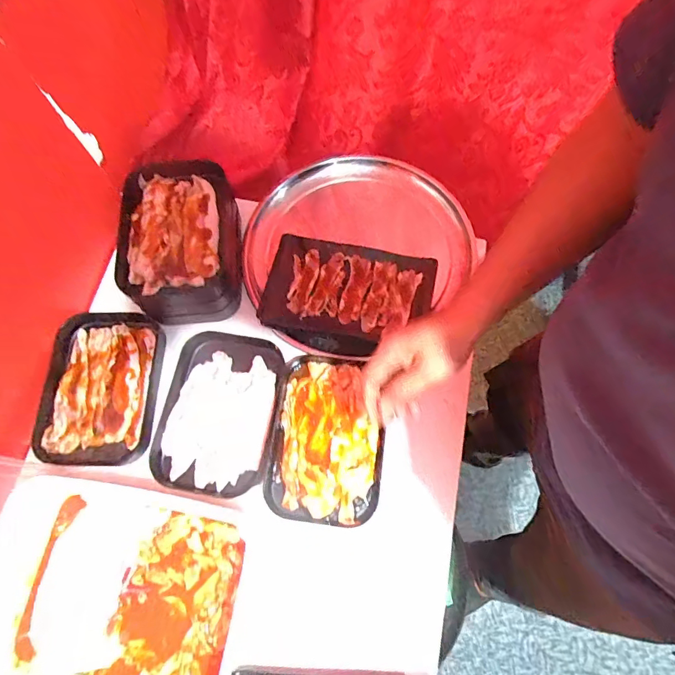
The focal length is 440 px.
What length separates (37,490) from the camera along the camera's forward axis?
60.0 centimetres

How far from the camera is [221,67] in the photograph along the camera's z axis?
75.9 cm

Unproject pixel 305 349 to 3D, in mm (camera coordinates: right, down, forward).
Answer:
(-47, 19, 653)

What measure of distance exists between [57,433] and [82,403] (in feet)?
0.17

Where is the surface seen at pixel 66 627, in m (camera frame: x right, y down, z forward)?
(-0.346, 0.369, 0.559)

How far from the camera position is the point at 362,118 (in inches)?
31.74

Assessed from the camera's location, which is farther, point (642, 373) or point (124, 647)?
point (124, 647)

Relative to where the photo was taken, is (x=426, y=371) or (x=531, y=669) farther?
(x=531, y=669)

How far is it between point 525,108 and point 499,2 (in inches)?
7.50

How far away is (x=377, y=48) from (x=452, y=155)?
0.28m

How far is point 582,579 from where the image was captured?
56.9 cm

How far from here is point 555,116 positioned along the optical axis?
782 mm

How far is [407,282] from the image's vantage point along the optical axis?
65.9 cm

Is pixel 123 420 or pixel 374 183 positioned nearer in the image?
pixel 123 420

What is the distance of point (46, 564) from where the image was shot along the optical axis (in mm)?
585

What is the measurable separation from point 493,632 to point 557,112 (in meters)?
1.27

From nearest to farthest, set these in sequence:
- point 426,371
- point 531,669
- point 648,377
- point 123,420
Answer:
1. point 648,377
2. point 426,371
3. point 123,420
4. point 531,669

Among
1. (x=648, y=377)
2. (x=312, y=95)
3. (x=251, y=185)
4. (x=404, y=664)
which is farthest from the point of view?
(x=251, y=185)

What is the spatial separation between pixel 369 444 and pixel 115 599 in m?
0.38

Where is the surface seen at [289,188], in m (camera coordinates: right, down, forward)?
(-0.081, -0.253, 0.745)

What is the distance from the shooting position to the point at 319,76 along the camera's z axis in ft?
2.38

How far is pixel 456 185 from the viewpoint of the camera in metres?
0.98

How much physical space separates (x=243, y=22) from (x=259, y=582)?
86.7cm
